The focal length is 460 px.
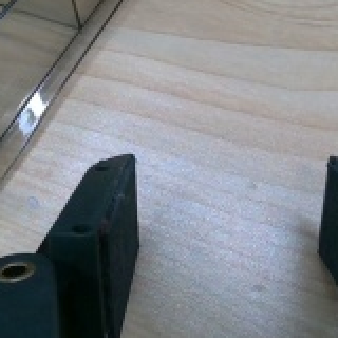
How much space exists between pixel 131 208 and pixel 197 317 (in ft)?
0.099

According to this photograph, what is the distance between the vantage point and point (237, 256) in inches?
4.21

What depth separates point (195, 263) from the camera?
10.7 centimetres

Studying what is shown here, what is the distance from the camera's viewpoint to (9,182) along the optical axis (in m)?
0.120

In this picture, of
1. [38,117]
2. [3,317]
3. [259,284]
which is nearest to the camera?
[3,317]

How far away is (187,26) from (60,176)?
0.208 feet

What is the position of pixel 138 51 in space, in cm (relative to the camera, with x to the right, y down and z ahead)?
(-0.9, -3.6, 14.1)

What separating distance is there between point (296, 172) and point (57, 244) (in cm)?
7.1

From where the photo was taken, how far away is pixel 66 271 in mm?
69

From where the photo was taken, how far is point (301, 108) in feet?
0.420

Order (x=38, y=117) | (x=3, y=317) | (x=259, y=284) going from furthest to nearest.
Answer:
(x=38, y=117) > (x=259, y=284) > (x=3, y=317)

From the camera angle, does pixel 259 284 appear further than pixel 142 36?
No

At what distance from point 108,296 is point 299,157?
6.9 cm

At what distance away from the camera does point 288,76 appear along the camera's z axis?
13.4 cm

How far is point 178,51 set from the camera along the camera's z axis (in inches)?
5.54

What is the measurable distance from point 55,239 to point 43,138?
0.064 metres

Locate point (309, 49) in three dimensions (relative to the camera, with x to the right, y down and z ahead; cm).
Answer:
(4.3, -3.7, 13.9)

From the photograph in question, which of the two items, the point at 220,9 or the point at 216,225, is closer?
the point at 216,225

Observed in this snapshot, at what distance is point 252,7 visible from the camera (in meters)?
0.150

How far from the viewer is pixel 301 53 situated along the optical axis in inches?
5.46

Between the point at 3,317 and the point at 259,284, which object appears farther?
the point at 259,284

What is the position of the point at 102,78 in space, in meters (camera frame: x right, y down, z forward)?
(-0.019, -0.026, 0.136)

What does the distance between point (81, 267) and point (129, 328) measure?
0.038 m
